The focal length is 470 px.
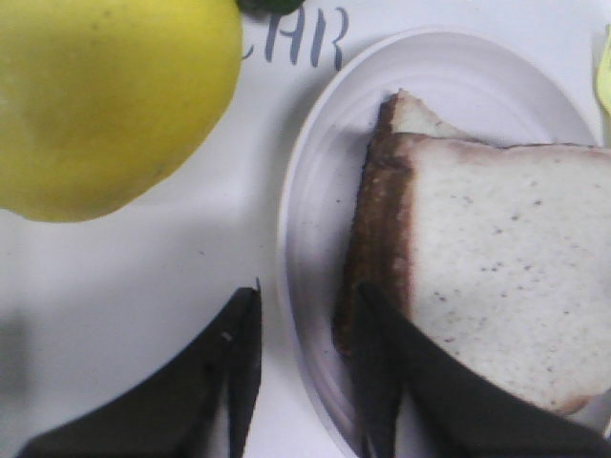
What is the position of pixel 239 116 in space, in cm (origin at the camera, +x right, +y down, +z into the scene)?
(-2.6, -3.6, 18.4)

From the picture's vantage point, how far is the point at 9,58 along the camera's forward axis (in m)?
0.102

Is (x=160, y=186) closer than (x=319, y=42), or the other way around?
(x=160, y=186)

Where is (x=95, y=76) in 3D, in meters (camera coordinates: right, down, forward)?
(-0.047, -0.030, 0.106)

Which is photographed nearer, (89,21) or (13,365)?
(89,21)

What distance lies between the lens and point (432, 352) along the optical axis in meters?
0.085

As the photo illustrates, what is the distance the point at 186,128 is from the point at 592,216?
0.510 feet

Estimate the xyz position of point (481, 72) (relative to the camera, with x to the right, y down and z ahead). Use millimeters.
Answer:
(92, -71, 248)

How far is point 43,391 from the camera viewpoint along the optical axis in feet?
0.462

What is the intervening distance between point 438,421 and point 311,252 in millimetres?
127

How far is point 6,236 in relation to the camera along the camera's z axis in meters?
0.142

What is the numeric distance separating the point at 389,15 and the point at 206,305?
0.162 meters

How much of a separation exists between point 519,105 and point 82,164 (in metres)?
0.232

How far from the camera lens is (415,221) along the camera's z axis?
14.7cm

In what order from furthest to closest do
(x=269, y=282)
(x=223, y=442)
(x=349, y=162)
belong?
1. (x=349, y=162)
2. (x=269, y=282)
3. (x=223, y=442)

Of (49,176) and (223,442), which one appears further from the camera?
(49,176)

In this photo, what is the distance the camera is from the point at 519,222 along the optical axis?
166mm

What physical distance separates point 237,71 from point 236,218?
0.060 metres

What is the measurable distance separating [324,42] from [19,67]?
0.135 m

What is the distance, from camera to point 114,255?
0.509 feet

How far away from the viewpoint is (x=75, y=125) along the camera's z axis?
0.353ft

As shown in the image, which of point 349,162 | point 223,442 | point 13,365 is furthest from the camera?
point 349,162

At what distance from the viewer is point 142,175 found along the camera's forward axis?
125mm
